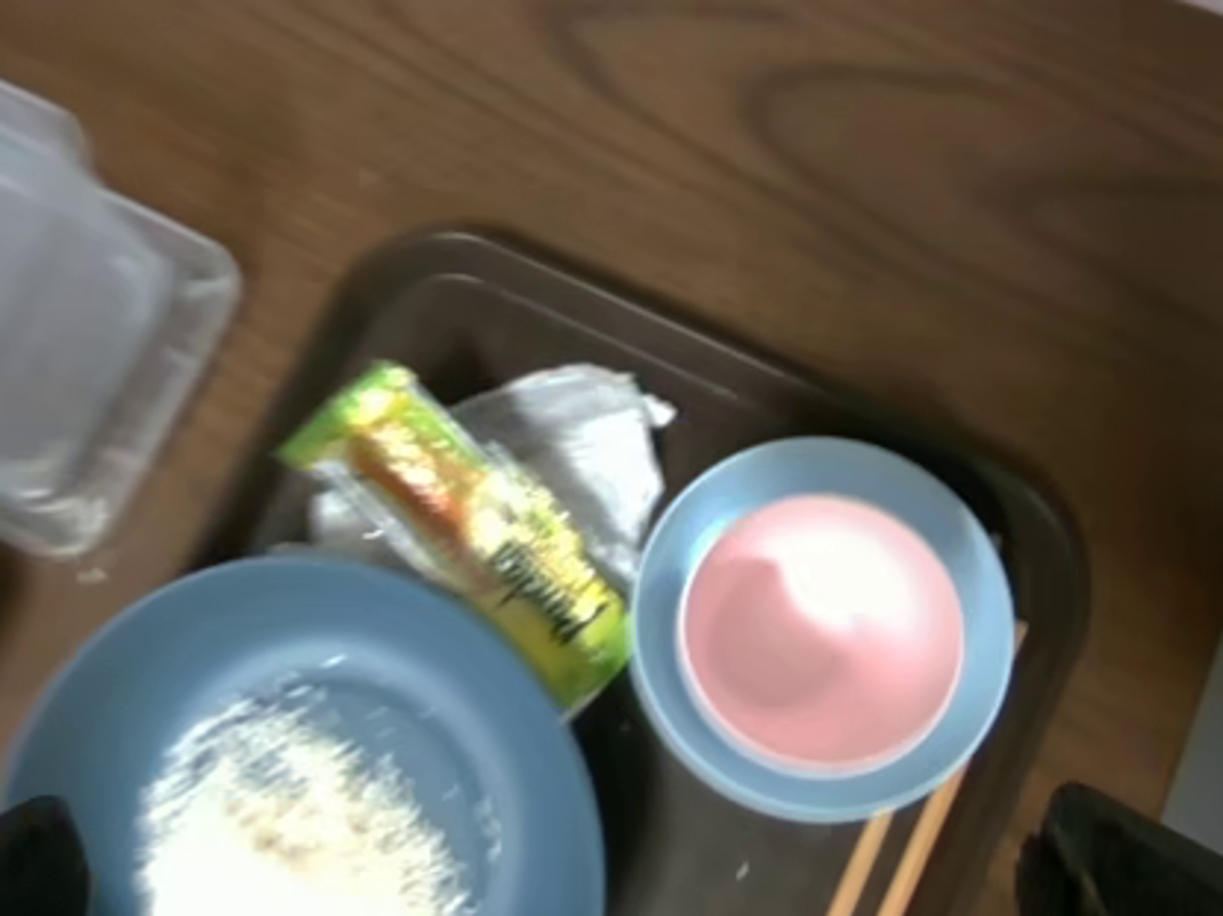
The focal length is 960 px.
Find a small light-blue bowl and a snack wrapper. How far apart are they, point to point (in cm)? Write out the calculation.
Small light-blue bowl: pixel (800, 466), depth ≈ 31.1 cm
Snack wrapper: pixel (461, 505), depth ≈ 33.2 cm
Difference in the image plane ≈ 11.2 cm
Depth difference = 33.2 - 31.1 = 2.1 cm
Total distance = sqrt(difference in the image plane^2 + depth difference^2) = sqrt(11.2^2 + 2.1^2) = 11.4 cm
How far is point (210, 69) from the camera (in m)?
0.411
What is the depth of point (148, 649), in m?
0.329
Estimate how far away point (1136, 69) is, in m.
0.377
